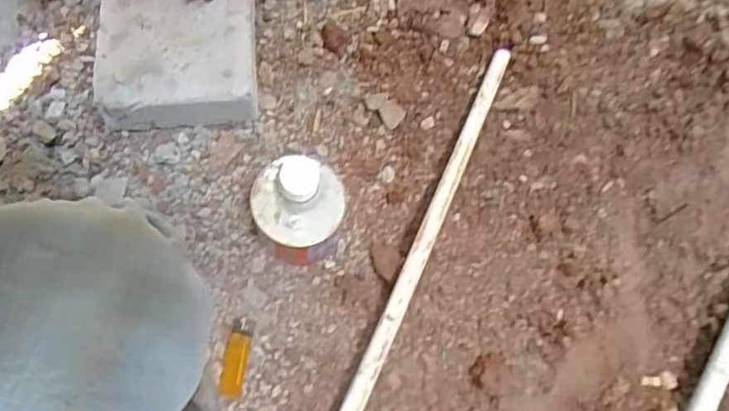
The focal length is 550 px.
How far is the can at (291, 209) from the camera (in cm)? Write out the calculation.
Edge pixels: (298, 154), (298, 265)
Physical size ≈ 12.2 cm
Size in pixels = 265 - 154 = 111 px
Depth = focal length × physical size / size in pixels = 550 × 12.2 / 111 = 60.5 cm
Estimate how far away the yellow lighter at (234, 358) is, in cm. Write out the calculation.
Edge pixels: (243, 317), (227, 398)
Physical size ≈ 8.8 cm
Size in pixels = √((243 - 227)² + (398 - 317)²) = 83 px
Depth = focal length × physical size / size in pixels = 550 × 8.8 / 83 = 58.3 cm
